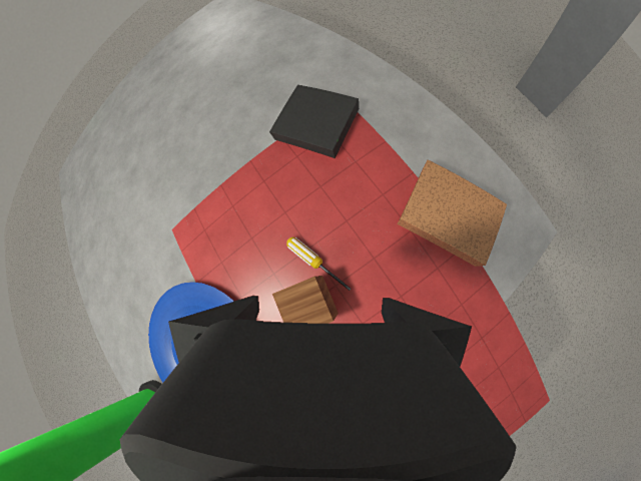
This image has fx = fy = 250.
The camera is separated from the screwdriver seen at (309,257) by 31.1 centimeters.
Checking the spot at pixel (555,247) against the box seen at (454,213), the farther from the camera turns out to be the spot at pixel (555,247).
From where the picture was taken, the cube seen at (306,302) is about 26.7 centimeters away.
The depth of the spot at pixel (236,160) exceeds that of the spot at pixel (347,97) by 4.8 centimeters.
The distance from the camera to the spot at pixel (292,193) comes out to 34.1 centimeters.
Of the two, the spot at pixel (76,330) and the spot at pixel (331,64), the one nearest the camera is the spot at pixel (331,64).
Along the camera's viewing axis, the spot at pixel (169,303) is 34.4 centimeters out.
